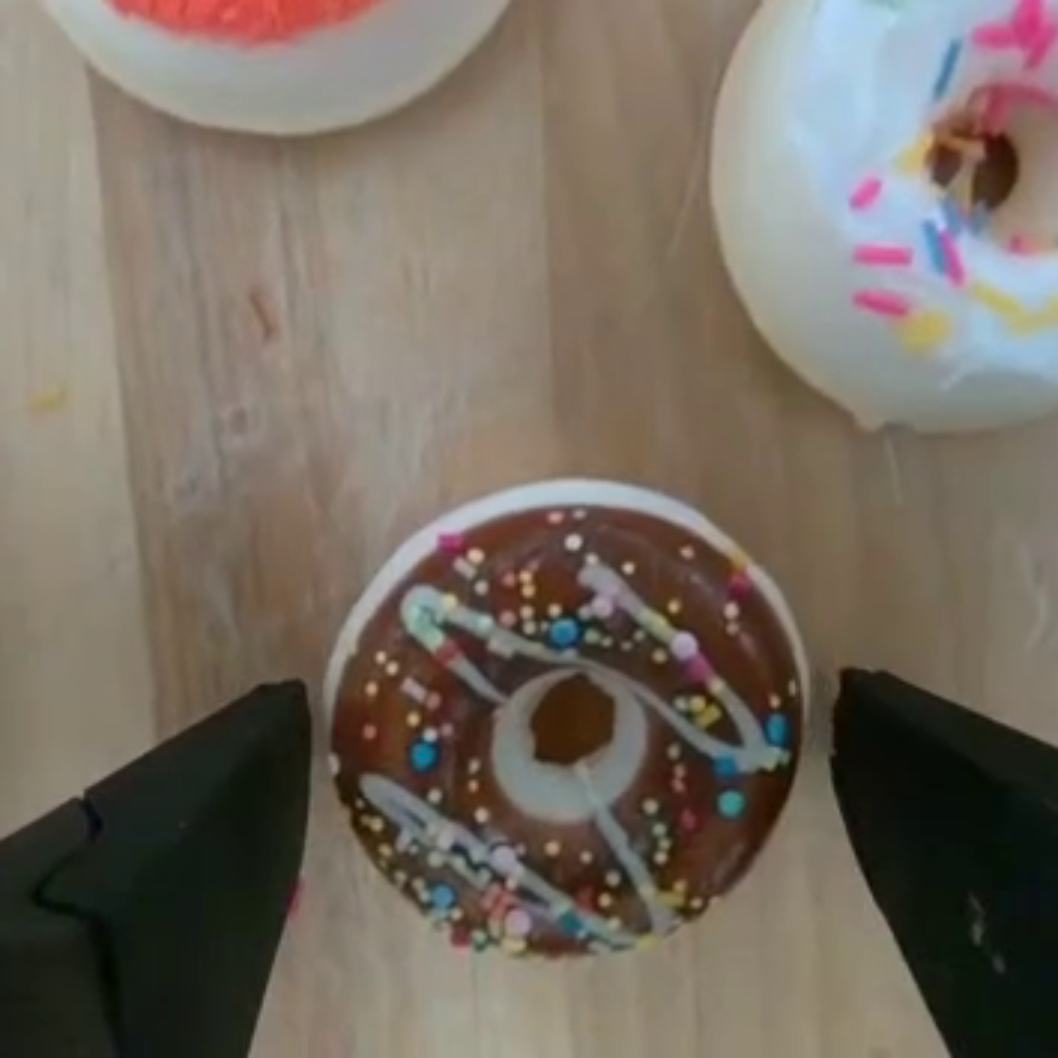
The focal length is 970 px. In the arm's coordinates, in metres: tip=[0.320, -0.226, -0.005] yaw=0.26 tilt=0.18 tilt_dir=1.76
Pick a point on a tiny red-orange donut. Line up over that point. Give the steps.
Tiny red-orange donut: pixel (276, 28)
Where the gripper would land: (563, 699)
Gap right in the image ~ -0.025 m
Gap up in the image ~ 0.065 m
Image right, in the arm's axes = (cos(yaw), sin(yaw)) = (cos(0.26), sin(0.26)) = (0.966, 0.257)
Image up, in the arm's axes = (-sin(yaw), cos(yaw)) = (-0.257, 0.966)
Move = gap right * image right + gap up * image up = -0.025 * (0.966, 0.257) + 0.065 * (-0.257, 0.966) = (-0.041, 0.056) m
Target = tip + move = (0.320, -0.226) + (-0.041, 0.056) = (0.279, -0.170) m
Distance to move = sqrt((-0.041)**2 + 0.056**2) = 0.069 m
Lined up before the move (within 0.02 m)? 0.069 >= 0.02, so no
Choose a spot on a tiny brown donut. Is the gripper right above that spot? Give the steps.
Tiny brown donut: pixel (566, 721)
Where the gripper would land: (563, 699)
Gap right in the image ~ -0.001 m
Gap up in the image ~ 0.003 m
Image right, in the arm's axes = (cos(yaw), sin(yaw)) = (cos(0.26), sin(0.26)) = (0.966, 0.257)
Image up, in the arm's axes = (-sin(yaw), cos(yaw)) = (-0.257, 0.966)
Move = gap right * image right + gap up * image up = -0.001 * (0.966, 0.257) + 0.003 * (-0.257, 0.966) = (-0.002, 0.003) m
Target = tip + move = (0.320, -0.226) + (-0.002, 0.003) = (0.318, -0.223) m
Distance to move = sqrt((-0.002)**2 + 0.003**2) = 0.004 m
Lined up (within 0.02 m)? 0.004 < 0.02, so yes
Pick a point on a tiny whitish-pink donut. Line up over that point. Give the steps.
Tiny whitish-pink donut: pixel (1023, 177)
Where the gripper would land: (563, 699)
Gap right in the image ~ 0.039 m
Gap up in the image ~ 0.054 m
Image right, in the arm's axes = (cos(yaw), sin(yaw)) = (cos(0.26), sin(0.26)) = (0.966, 0.257)
Image up, in the arm's axes = (-sin(yaw), cos(yaw)) = (-0.257, 0.966)
Move = gap right * image right + gap up * image up = 0.039 * (0.966, 0.257) + 0.054 * (-0.257, 0.966) = (0.024, 0.062) m
Target = tip + move = (0.320, -0.226) + (0.024, 0.062) = (0.344, -0.164) m
Distance to move = sqrt(0.024**2 + 0.062**2) = 0.066 m
Lined up before the move (within 0.02 m)? 0.066 >= 0.02, so no
